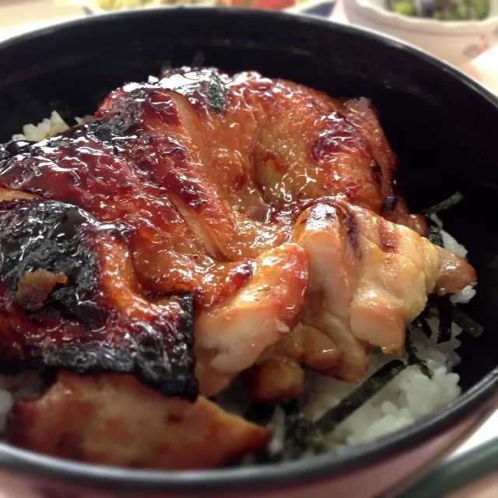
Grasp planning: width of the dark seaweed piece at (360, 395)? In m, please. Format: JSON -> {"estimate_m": 0.004}
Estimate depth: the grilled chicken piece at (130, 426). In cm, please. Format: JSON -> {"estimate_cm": 19.4}
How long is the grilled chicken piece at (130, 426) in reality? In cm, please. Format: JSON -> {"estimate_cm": 5.8}
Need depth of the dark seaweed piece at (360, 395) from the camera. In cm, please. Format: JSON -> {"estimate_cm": 22.5}
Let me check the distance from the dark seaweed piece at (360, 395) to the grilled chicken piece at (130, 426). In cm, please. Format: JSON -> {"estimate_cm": 6.4}
